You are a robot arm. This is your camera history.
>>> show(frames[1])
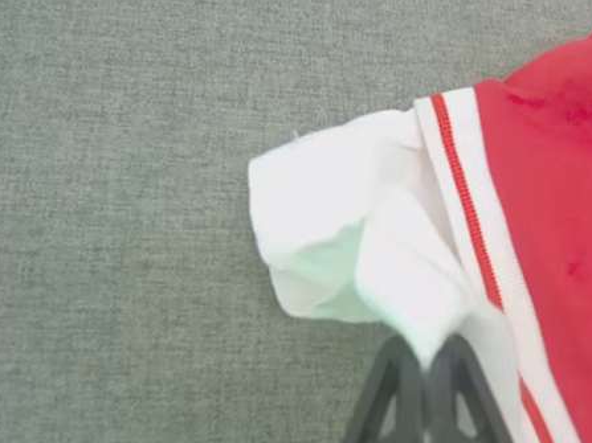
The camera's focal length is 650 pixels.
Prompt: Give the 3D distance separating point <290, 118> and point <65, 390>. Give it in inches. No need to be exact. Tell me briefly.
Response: The Euclidean distance from point <290, 118> to point <65, 390> measures 3 inches.

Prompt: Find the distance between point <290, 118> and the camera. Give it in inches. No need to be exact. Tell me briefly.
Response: The depth of point <290, 118> is 7 inches.

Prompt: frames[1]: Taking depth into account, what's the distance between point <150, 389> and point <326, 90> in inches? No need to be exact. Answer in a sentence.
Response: A string stretched from point <150, 389> to point <326, 90> would measure 4 inches.

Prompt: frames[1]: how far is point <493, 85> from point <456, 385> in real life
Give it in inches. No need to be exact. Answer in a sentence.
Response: The vector from point <456, 385> to point <493, 85> has a length of 4 inches.

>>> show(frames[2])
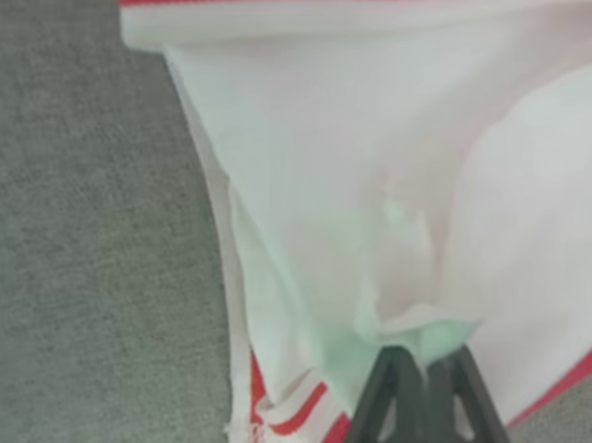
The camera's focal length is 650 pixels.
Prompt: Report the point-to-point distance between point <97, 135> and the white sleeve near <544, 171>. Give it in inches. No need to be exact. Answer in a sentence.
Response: The distance of point <97, 135> from the white sleeve near <544, 171> is about 4 inches.

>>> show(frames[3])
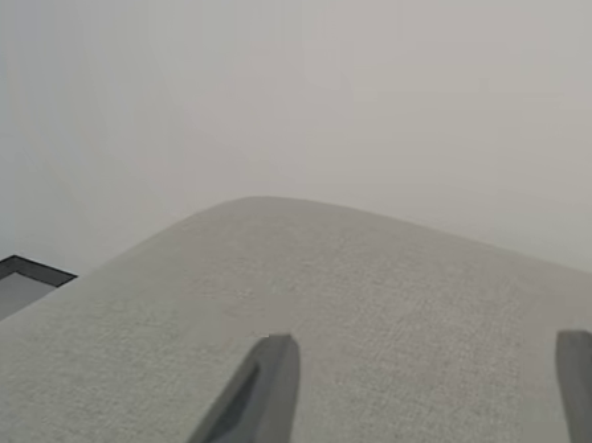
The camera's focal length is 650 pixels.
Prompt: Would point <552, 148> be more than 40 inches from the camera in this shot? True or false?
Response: False.

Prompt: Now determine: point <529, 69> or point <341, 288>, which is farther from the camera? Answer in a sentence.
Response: Depth comparison of point <529, 69> and point <341, 288>: the farther is point <529, 69>.

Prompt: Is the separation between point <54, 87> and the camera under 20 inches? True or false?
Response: False.

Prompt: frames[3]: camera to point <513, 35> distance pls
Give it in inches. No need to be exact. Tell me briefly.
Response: The z-distance from the camera to point <513, 35> is 23 inches.

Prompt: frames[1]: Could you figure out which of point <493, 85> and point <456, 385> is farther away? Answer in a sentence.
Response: Measured from the camera, the farther of point <493, 85> and point <456, 385> is point <493, 85>.

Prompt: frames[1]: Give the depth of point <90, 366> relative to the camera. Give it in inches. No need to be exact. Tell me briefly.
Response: Measured from the camera, point <90, 366> is 6 inches away.

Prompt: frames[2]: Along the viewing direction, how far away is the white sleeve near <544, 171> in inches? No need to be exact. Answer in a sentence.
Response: The photo places the white sleeve near <544, 171> at a depth of 6 inches.

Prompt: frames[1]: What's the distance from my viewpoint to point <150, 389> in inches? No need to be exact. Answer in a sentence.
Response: The distance from the camera to point <150, 389> comes out to 6 inches.

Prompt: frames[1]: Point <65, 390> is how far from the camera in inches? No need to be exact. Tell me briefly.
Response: The photo places point <65, 390> at a depth of 6 inches.

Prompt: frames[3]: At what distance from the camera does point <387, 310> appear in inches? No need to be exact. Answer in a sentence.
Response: Relative to the camera, point <387, 310> sits at a depth of 15 inches.

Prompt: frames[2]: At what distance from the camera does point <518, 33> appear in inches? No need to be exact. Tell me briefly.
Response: Point <518, 33> sits 6 inches from the camera.

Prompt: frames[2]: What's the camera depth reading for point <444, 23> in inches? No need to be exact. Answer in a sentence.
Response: From where the picture was taken, point <444, 23> is about 5 inches away.

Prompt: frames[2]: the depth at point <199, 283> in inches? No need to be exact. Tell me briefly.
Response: Measured from the camera, point <199, 283> is 6 inches away.

